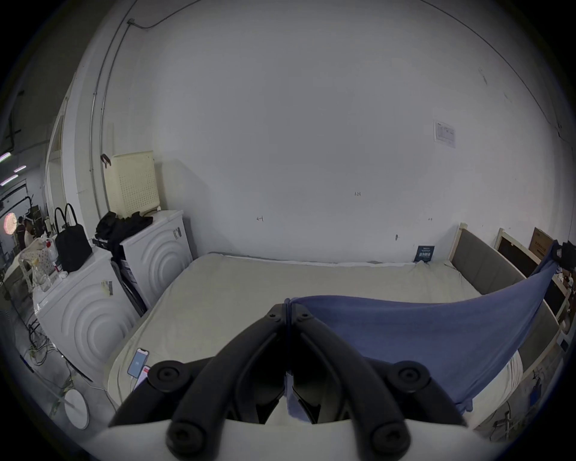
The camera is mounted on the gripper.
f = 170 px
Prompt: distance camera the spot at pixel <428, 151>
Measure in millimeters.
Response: 807 mm.

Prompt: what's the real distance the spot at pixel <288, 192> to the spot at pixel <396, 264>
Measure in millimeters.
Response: 908 mm.

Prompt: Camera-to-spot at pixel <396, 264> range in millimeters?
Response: 1040 mm.

